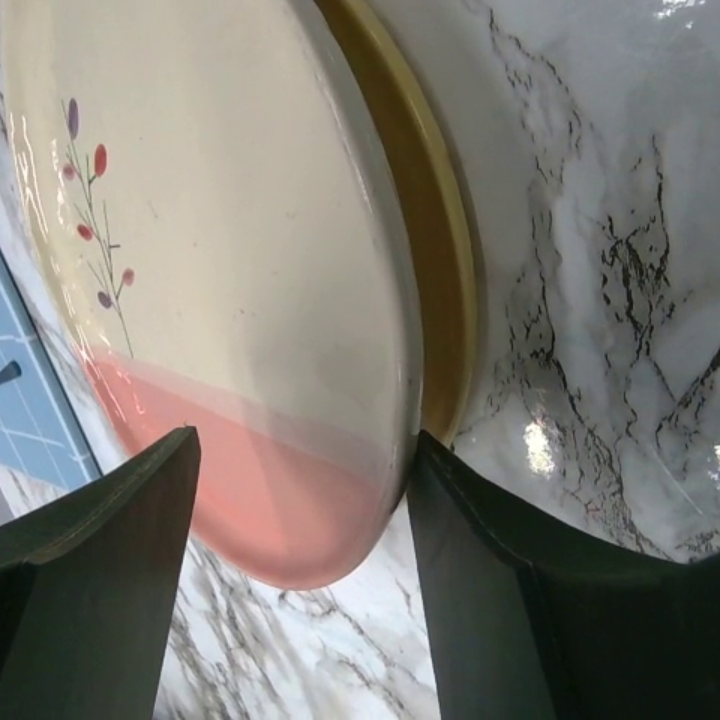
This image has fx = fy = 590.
To bring the tool in line with the cream plate at pixel (209, 195), nudge it left.
Depth-wise, along the approach, the cream plate at pixel (209, 195) lies in front of the fingers by 6.5 centimetres.
